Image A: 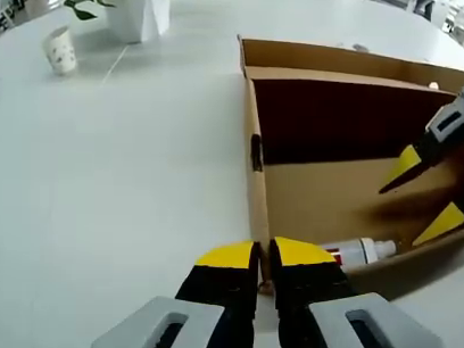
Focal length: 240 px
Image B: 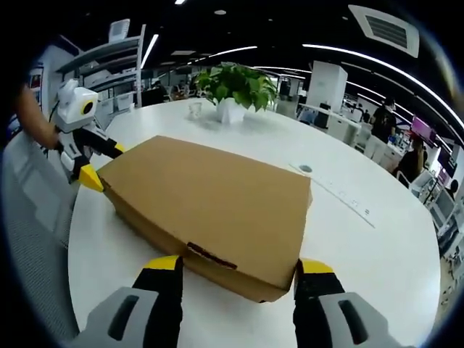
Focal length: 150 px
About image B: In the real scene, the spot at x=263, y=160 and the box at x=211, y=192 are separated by 28.8 centimeters, point to point.
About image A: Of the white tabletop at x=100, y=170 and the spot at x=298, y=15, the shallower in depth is the white tabletop at x=100, y=170.
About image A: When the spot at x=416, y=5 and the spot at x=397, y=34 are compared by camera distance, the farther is the spot at x=416, y=5.
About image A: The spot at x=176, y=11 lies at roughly 53.4 centimeters from the camera.
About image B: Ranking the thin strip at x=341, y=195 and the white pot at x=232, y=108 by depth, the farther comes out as the white pot.
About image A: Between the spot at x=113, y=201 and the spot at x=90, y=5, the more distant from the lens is the spot at x=90, y=5.
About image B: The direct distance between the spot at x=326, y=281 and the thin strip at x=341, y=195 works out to 33.2 centimeters.
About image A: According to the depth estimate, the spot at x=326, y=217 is 20.1 centimeters from the camera.
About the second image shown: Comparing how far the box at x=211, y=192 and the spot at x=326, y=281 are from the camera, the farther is the box at x=211, y=192.
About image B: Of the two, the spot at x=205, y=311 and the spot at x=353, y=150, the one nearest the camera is the spot at x=205, y=311.
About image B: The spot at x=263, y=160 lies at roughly 40.8 centimeters from the camera.
